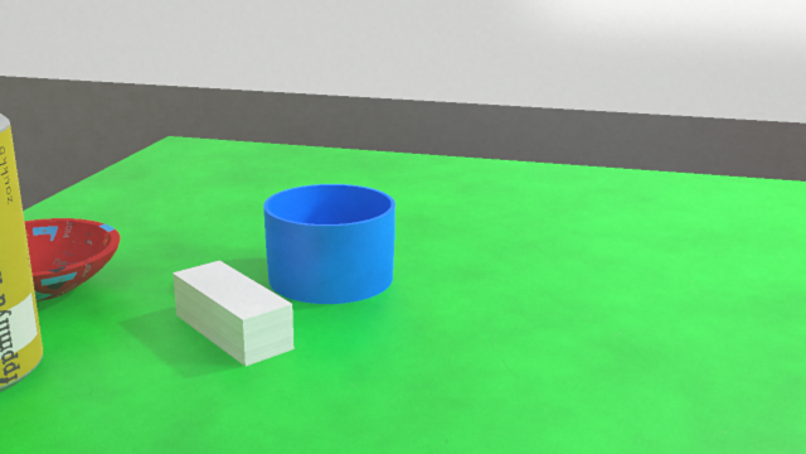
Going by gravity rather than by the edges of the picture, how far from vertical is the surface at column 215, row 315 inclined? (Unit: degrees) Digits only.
0
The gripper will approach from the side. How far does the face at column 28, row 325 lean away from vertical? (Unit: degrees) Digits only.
0
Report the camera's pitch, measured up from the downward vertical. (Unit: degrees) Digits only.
70
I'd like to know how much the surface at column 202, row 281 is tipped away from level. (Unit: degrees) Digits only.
1
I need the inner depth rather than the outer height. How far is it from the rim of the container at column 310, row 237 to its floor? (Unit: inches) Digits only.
1.6
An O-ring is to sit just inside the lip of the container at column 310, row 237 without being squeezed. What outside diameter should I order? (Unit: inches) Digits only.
2.8
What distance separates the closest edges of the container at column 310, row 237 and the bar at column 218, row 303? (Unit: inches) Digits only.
1.2
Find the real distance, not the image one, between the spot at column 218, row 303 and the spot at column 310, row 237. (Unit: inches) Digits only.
2.7
